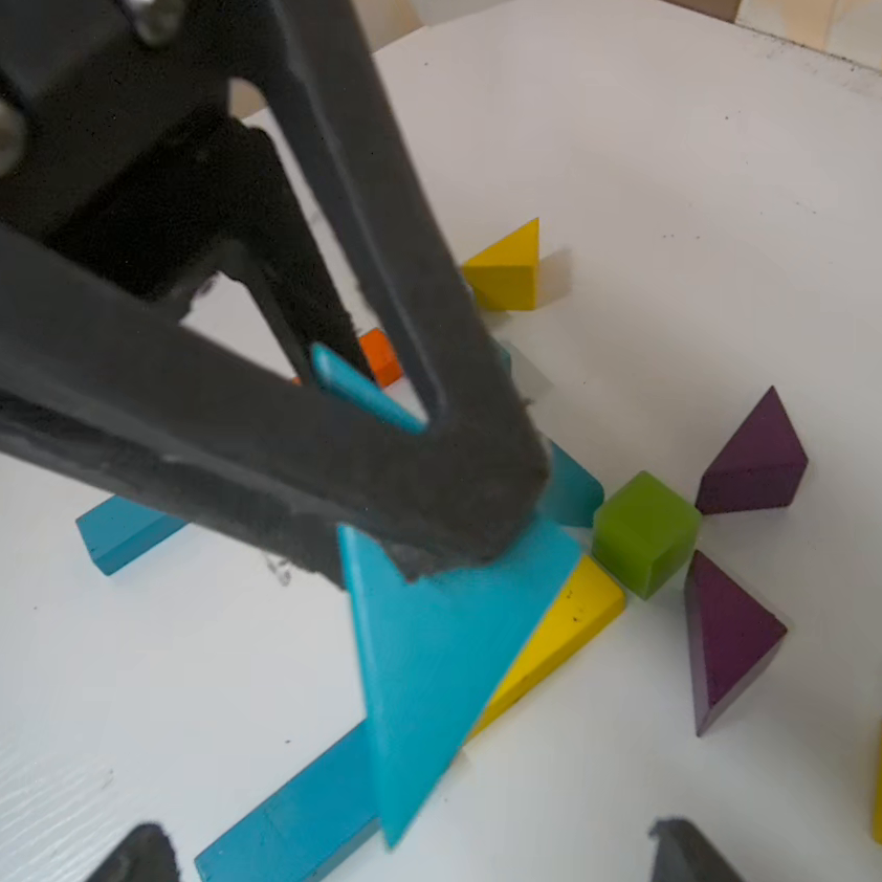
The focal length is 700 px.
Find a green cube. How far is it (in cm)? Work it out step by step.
Location: (644, 533)
Edges: (609, 572), (679, 496)
Apparent span = sqrt((679 - 609)**2 + (572 - 496)**2) = 103 px
Physical span ~ 4.0 cm
Distance from the camera = focal length * physical span / apparent span = 700 * 4.0 / 103 = 27.2 cm
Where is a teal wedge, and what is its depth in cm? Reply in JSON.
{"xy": [446, 654], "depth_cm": 8.9}
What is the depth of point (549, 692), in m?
0.27
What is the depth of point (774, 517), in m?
0.30
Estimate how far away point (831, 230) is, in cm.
39.7
